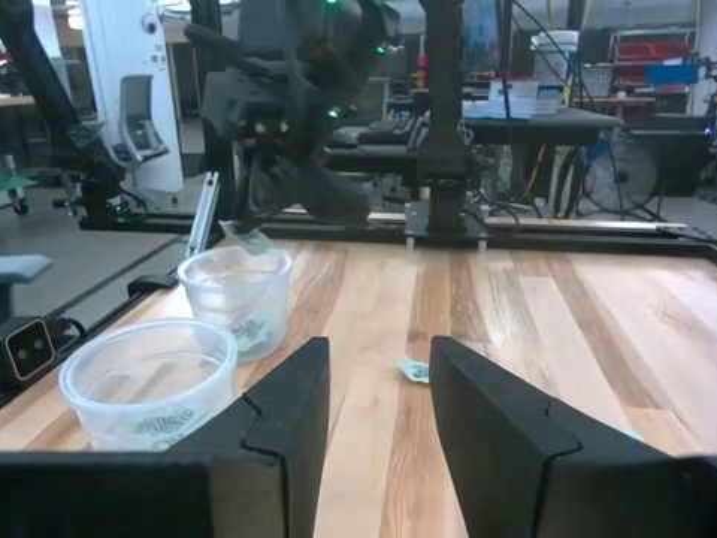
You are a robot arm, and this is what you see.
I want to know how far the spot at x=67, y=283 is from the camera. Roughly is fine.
About 2.6 metres from the camera.
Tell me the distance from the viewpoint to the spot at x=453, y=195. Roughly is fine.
Around 0.7 metres.
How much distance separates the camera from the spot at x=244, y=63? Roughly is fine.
That's 0.4 metres.
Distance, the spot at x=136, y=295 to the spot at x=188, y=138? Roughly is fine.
Around 3.7 metres, point to point.
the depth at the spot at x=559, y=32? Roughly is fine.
Around 1.4 metres.
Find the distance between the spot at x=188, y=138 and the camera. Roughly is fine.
That's 3.9 metres.
